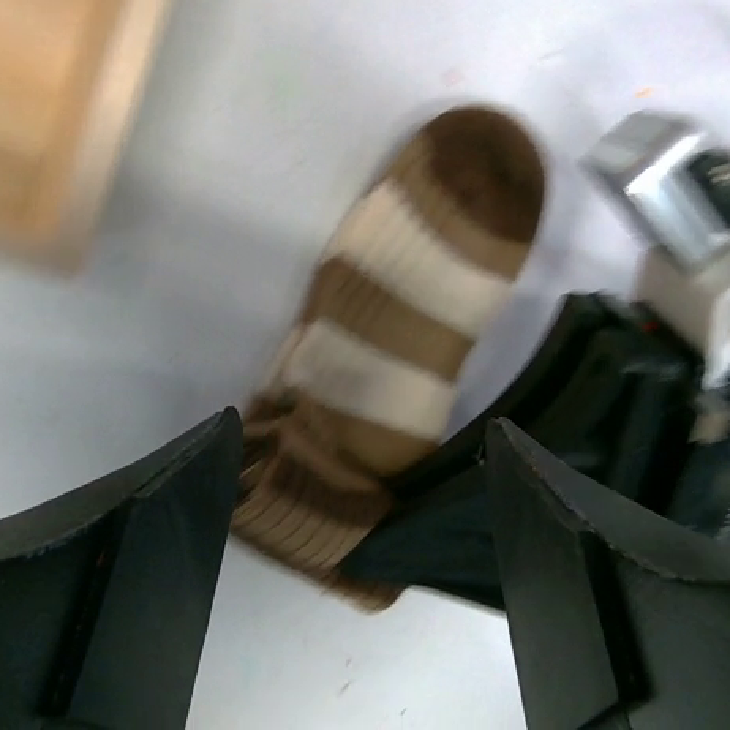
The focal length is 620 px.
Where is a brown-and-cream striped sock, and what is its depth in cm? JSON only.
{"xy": [422, 263], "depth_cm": 21.4}
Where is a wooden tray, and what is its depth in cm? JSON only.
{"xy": [15, 70], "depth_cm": 14.3}
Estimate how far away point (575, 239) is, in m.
0.272
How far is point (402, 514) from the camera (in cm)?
21.0
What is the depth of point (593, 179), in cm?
26.7
